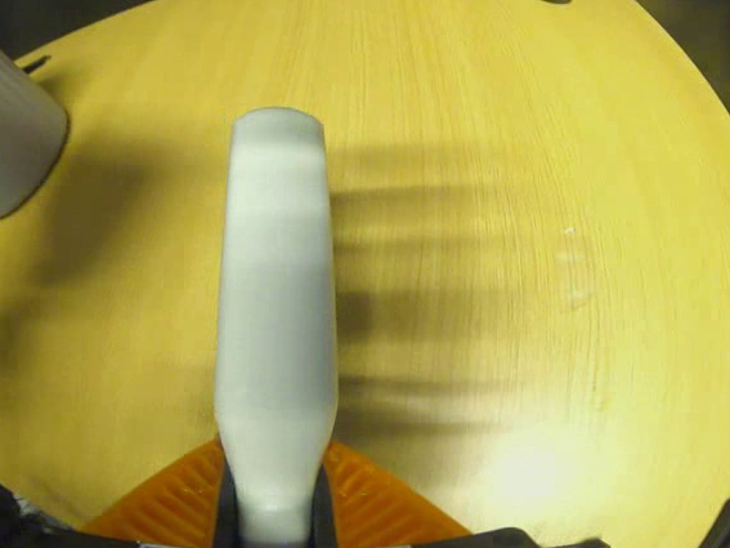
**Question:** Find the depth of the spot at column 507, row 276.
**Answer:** 8.5 inches

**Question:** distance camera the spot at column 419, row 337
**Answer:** 8.3 inches

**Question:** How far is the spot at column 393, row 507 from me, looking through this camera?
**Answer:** 3.7 inches

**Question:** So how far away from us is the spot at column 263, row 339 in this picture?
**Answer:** 3.8 inches

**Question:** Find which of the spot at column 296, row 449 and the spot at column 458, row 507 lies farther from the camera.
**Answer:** The spot at column 458, row 507

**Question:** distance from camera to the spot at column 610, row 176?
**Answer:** 8.8 inches

